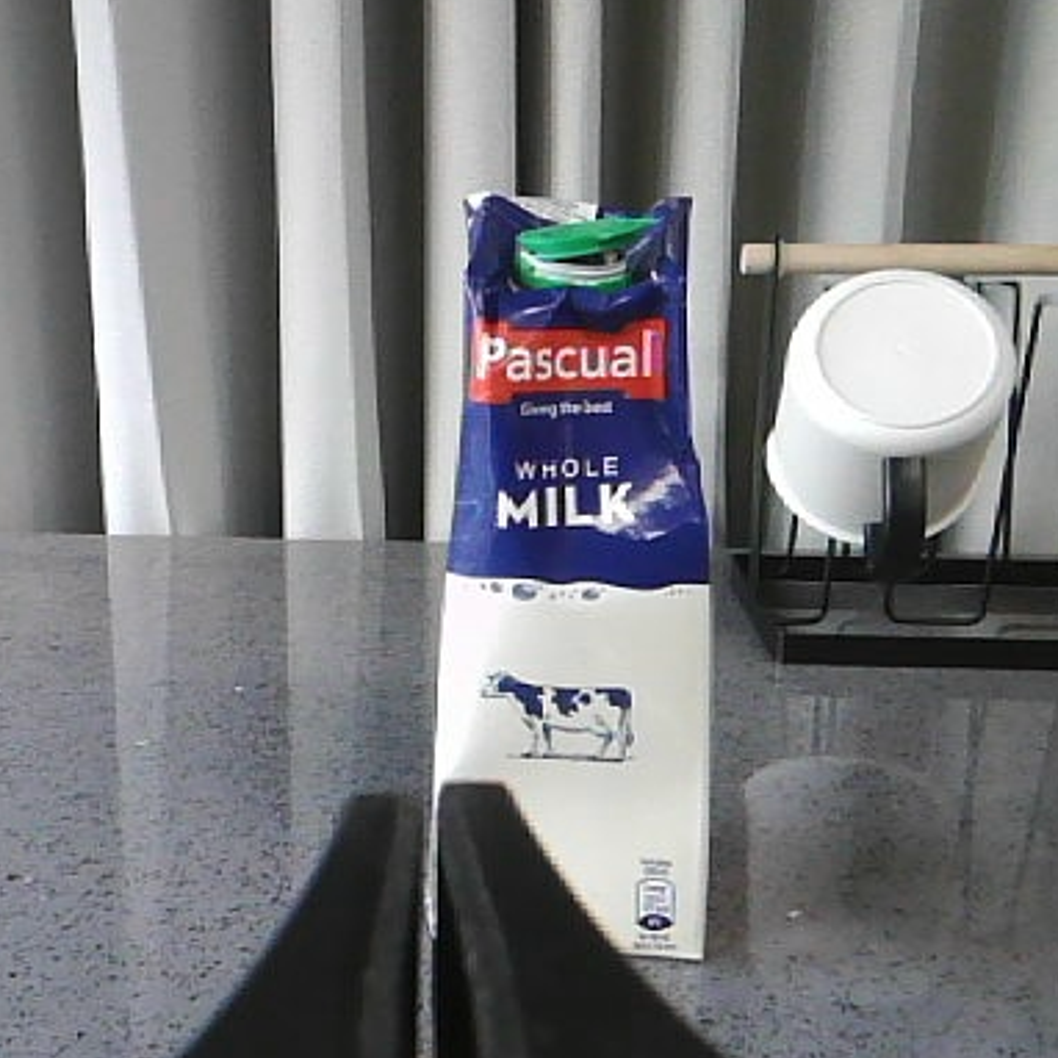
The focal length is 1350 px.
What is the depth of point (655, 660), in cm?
34.6
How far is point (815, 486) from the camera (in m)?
0.586
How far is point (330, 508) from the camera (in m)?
0.812
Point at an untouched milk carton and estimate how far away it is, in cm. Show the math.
Location: (574, 679)
Edges: (446, 574), (707, 577)
Apparent size = √((707 − 446)² + (577 − 574)²) = 261 px
Physical size ≈ 6.6 cm
Distance from the camera = focal length × physical size ÷ apparent size = 1350 × 6.6 ÷ 261 = 34.1 cm
